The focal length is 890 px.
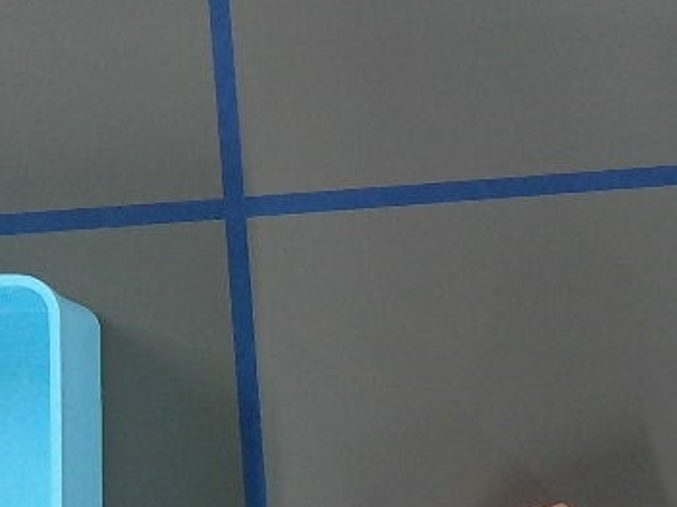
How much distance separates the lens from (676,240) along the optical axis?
1.422 feet

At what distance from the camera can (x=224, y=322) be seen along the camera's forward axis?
41.9 centimetres

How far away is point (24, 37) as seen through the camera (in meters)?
0.43

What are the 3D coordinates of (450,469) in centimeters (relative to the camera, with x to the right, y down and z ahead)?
(5.2, 10.1, 41.7)

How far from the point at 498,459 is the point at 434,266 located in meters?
0.10

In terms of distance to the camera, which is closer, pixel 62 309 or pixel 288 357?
pixel 62 309

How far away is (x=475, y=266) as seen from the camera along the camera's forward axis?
42.6 cm

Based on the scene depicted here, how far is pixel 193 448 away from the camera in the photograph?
1.358 feet

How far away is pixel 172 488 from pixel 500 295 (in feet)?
0.58

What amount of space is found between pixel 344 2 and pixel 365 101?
50 mm

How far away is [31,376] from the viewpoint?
0.41 metres

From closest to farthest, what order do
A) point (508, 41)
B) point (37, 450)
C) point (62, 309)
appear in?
point (62, 309) → point (37, 450) → point (508, 41)

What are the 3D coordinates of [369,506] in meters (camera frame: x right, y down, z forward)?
(0.014, 0.117, 0.415)

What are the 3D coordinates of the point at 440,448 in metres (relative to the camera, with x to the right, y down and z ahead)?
(0.048, 0.091, 0.418)

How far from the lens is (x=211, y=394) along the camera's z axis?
0.42 m

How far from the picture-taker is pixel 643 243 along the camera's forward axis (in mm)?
431

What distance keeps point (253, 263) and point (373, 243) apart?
0.06 meters

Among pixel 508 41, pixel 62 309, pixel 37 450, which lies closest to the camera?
pixel 62 309

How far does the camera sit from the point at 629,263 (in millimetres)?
430

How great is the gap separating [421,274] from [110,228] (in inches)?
5.79

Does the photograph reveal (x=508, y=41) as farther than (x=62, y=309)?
Yes

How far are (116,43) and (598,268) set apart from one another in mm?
255

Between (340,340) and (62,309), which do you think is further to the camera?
(340,340)
